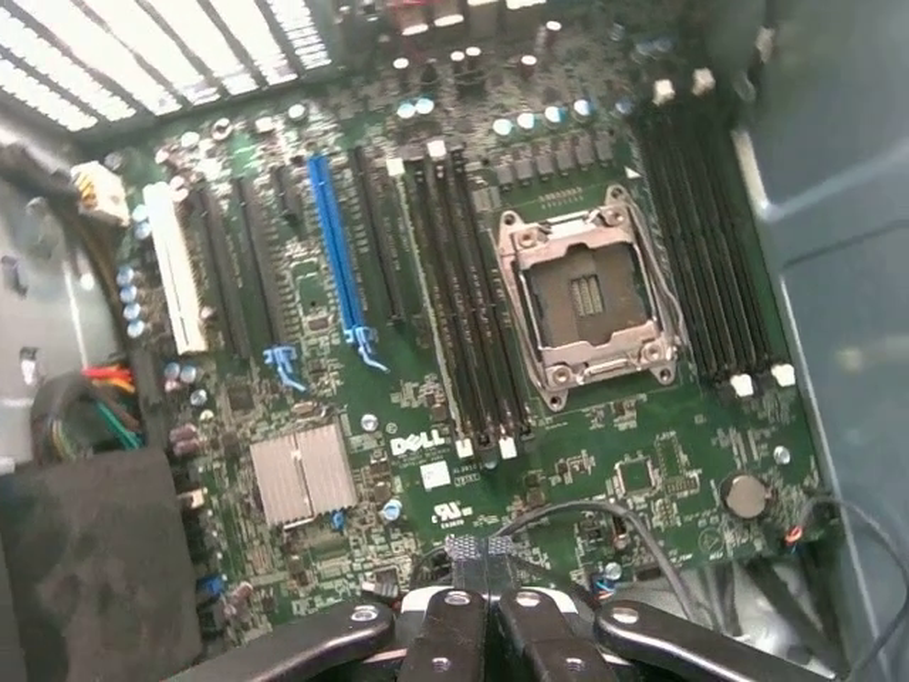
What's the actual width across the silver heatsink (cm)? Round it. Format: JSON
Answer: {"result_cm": 5}
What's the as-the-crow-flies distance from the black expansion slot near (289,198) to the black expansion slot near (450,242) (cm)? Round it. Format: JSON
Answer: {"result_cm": 8}
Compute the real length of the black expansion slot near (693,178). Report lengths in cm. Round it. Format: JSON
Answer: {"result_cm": 14}
